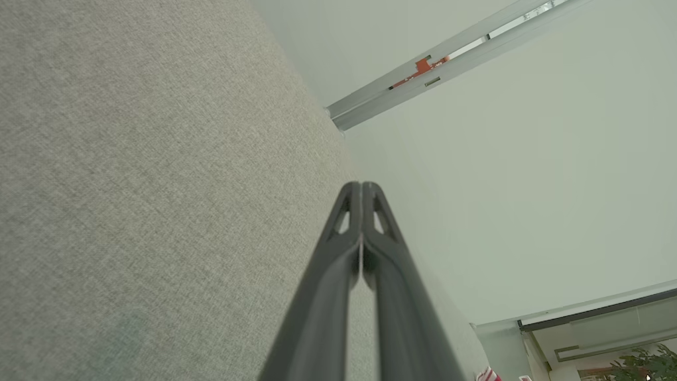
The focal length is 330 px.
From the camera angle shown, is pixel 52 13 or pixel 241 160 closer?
pixel 52 13

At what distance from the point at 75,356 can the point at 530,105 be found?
824 millimetres

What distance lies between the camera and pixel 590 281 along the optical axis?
3.318 feet

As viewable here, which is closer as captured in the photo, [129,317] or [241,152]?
[129,317]

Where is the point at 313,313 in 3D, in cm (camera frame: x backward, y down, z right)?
(-6.4, 2.4, -0.5)

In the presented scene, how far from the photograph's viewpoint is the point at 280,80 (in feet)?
1.137

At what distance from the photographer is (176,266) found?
0.582ft

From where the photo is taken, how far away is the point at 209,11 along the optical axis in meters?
0.282

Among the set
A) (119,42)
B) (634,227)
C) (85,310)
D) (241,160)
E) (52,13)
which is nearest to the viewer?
(85,310)

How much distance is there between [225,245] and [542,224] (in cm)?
95.4

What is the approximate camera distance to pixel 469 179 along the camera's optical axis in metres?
0.838

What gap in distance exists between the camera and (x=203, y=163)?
0.705ft

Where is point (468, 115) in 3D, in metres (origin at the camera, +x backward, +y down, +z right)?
(-0.734, -0.176, 0.304)

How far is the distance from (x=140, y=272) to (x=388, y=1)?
646 mm

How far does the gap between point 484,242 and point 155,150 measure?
0.967 metres

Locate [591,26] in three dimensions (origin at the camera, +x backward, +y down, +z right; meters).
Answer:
(-0.587, -0.325, 0.500)

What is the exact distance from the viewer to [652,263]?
0.931m

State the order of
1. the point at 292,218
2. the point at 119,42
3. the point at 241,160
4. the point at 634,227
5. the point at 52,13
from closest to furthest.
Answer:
the point at 52,13, the point at 119,42, the point at 241,160, the point at 292,218, the point at 634,227

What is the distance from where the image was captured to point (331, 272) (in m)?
0.071

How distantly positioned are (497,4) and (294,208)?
59.9 cm

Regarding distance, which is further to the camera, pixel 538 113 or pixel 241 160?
pixel 538 113

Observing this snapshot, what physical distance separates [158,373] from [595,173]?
3.185 ft

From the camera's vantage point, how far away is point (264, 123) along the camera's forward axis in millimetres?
288
